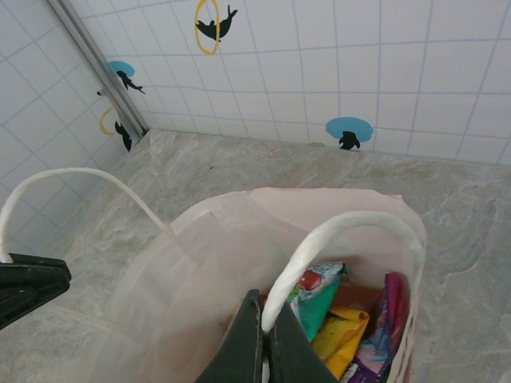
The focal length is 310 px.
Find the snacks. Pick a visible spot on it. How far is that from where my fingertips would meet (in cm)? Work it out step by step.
Where the fingertips would meet: at (265, 306), depth ~ 9.5 cm
Snacks: at (351, 323), depth ~ 22.7 cm
Ahead = object depth - fingertip depth = 22.7 - 9.5 = 13.2 cm
Right of the fingertips ~ 6.6 cm
Down from the fingertips ~ 6.1 cm
Distance = sqrt(ahead**2 + right**2 + down**2) = sqrt(13.2**2 + 6.6**2 + 6.1**2) = 16.0 cm
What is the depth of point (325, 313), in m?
0.231
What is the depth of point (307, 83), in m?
0.556
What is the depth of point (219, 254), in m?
0.278
